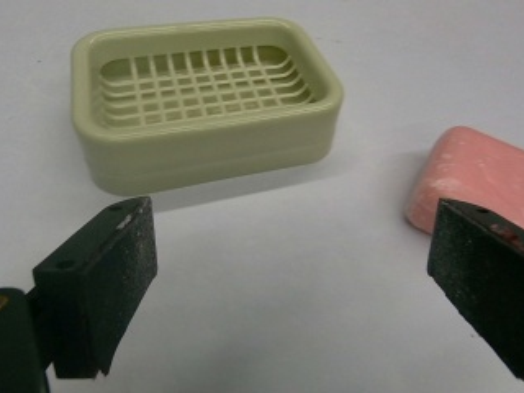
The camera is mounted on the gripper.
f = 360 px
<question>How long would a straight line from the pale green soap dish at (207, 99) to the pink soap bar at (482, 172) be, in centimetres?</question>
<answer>The distance from the pale green soap dish at (207, 99) to the pink soap bar at (482, 172) is 13.1 cm.</answer>
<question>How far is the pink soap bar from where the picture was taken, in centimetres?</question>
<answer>Judging by eye, the pink soap bar is 14.6 cm from the camera.</answer>
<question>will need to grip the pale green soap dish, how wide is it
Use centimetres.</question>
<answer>The real width of the pale green soap dish is roughly 11.7 cm.</answer>
